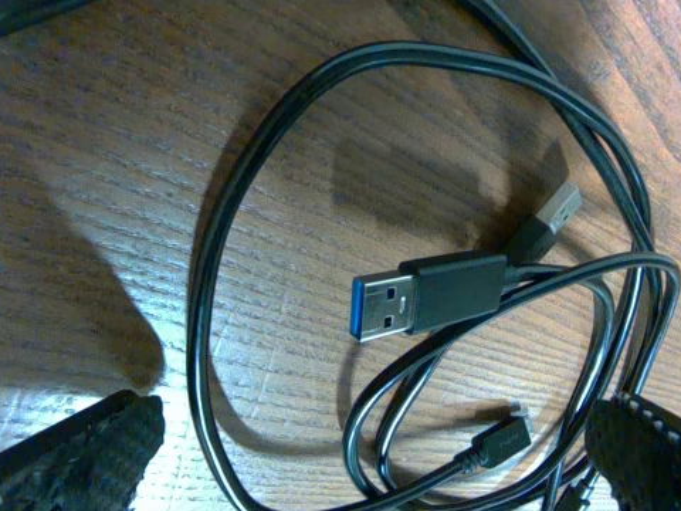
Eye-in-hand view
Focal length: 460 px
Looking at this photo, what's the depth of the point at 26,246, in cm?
It's 8.5 centimetres away.
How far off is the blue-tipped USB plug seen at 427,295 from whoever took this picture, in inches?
3.6 inches, roughly.
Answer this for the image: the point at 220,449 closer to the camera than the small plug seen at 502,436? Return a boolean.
True
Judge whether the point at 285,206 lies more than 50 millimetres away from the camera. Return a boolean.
True
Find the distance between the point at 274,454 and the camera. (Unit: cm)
It's roughly 12.7 centimetres from the lens.
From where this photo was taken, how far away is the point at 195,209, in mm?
Roughly 93 millimetres.
